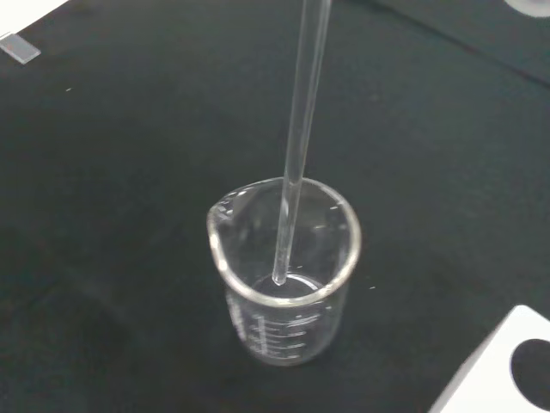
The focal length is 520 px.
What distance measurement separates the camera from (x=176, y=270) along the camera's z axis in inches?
13.44

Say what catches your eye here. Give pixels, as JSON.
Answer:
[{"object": "small clear glass beaker", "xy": [284, 276]}, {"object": "glass rod", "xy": [301, 138]}]

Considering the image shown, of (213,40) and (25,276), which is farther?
(213,40)

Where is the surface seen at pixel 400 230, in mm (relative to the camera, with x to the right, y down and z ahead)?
(83, 16, 355)

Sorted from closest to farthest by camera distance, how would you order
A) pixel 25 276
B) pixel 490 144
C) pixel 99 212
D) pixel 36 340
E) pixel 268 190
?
pixel 268 190, pixel 36 340, pixel 25 276, pixel 99 212, pixel 490 144

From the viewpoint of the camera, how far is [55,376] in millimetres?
305

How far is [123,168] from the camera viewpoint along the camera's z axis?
390 millimetres

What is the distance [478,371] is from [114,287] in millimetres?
220

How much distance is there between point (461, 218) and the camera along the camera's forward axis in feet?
1.177

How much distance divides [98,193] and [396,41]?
0.926 feet

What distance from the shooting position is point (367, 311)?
323 millimetres

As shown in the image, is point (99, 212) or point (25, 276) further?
point (99, 212)

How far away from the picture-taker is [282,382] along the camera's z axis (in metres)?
0.300

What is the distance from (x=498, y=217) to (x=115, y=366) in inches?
10.37

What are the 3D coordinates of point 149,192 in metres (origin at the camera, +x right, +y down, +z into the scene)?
(-0.092, -0.011, 0.378)

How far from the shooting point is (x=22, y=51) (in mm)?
468

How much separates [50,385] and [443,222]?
10.42 inches

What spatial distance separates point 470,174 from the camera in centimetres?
38.0
